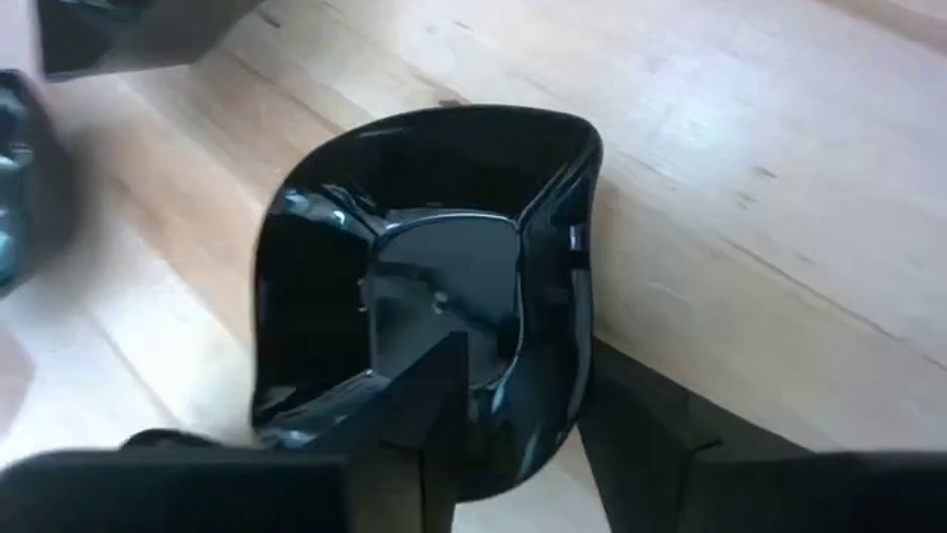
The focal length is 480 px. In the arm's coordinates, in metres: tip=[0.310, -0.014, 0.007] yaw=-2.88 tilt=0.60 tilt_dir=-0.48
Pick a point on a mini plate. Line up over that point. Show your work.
Mini plate: pixel (429, 295)
Spot straight below the gripper: (519, 350)
Offset right in the image ≈ -0.012 m
Offset up in the image ≈ 0.013 m
Image right, in the arm's axes = (cos(yaw), sin(yaw)) = (cos(-2.88), sin(-2.88)) = (-0.966, -0.259)
Image up, in the arm's axes = (-sin(yaw), cos(yaw)) = (0.259, -0.966)
Move = offset right * image right + offset up * image up = -0.012 * (-0.966, -0.259) + 0.013 * (0.259, -0.966) = (0.015, -0.009) m
New position = tip + move = (0.310, -0.014) + (0.015, -0.009) = (0.325, -0.023) m
Distance to move = sqrt(0.015^2 + (-0.009)^2) = 0.017 m
Lined up already (within 0.02 m)? 0.017 < 0.02, so yes
